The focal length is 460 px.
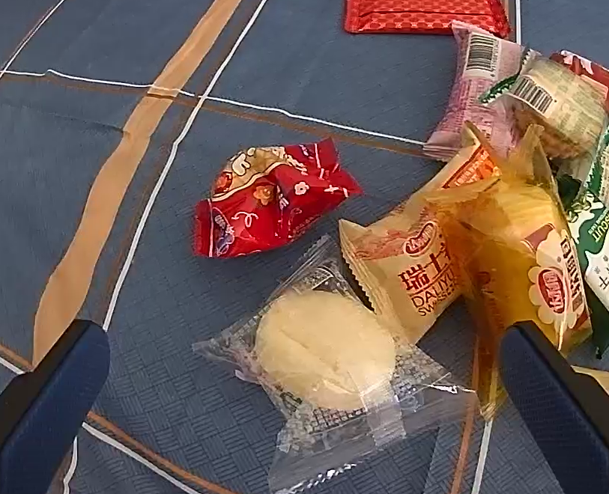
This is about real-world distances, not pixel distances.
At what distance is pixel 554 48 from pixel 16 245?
396 mm

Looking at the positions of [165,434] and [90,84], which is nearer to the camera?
[165,434]

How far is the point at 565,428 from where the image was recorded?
7.4cm

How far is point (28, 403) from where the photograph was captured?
0.071 metres

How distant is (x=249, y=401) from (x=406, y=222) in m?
0.111

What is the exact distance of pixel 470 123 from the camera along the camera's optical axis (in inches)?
8.67

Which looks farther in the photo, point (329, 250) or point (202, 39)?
point (202, 39)

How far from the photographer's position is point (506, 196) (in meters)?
0.167

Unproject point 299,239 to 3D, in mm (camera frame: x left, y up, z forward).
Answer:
(3, 4, 240)

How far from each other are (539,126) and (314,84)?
145mm

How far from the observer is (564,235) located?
6.30 inches

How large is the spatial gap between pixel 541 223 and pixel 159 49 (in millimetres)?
295

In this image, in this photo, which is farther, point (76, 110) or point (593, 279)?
point (76, 110)

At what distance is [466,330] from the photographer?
8.23 inches

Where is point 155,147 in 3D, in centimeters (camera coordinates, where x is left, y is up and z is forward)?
(9.5, 6.2, 27.6)

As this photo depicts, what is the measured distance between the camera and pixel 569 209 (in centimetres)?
19.9

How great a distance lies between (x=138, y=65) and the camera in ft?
1.025

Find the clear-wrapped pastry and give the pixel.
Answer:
(330, 356)
